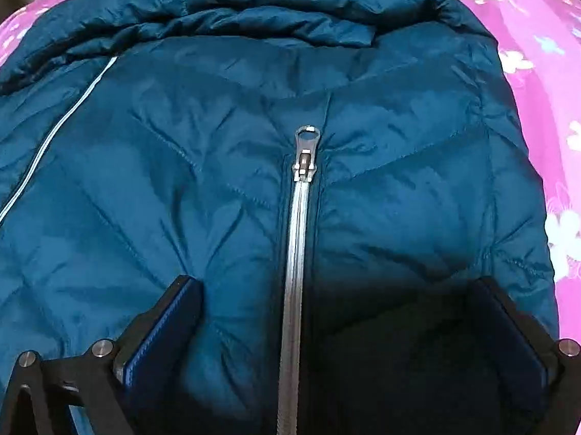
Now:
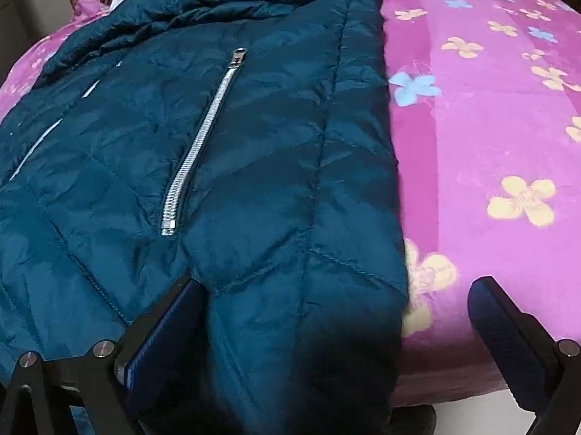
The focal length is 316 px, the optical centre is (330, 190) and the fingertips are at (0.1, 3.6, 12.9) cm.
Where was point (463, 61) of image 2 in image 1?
out of view
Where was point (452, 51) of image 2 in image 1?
[580, 153]
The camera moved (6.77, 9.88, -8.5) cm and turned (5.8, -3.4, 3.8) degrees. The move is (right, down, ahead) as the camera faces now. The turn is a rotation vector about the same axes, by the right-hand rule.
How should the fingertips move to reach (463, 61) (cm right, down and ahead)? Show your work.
Match in image 1: out of view, so can't triangulate
Depth by eye ≈ 22.3 cm
Right of the camera ≈ 10.7 cm
Down from the camera ≈ -10.4 cm
From the fingertips = (right, down, depth) − fingertips = (10.7, -10.4, 22.3) − (0.1, 3.6, 12.9) = (10.6, -14.0, 9.4) cm
Between the fingers? no
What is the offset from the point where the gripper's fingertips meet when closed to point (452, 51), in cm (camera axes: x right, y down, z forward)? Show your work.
Match in image 1: (580, 153)
Lens distortion: too large to triangulate
Depth by eye ≈ 23.6 cm
Right of the camera ≈ 10.4 cm
Down from the camera ≈ -11.9 cm
From the fingertips = (right, down, depth) − fingertips = (10.4, -11.9, 23.6) − (0.1, 3.6, 12.9) = (10.3, -15.5, 10.7) cm
Between the fingers? no
